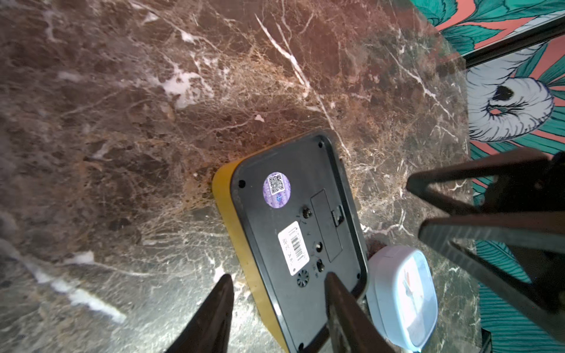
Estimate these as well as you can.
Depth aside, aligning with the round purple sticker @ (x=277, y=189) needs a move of 0 millimetres left and 16 millimetres up.
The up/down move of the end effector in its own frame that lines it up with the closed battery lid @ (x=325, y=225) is 23 millimetres down.
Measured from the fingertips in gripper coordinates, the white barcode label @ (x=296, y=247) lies 14 millimetres right, 24 millimetres down and 43 millimetres forward.
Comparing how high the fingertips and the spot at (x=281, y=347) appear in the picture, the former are higher.
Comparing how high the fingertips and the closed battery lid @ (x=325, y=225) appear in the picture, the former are lower.
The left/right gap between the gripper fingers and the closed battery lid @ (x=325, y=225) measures 40 millimetres right.
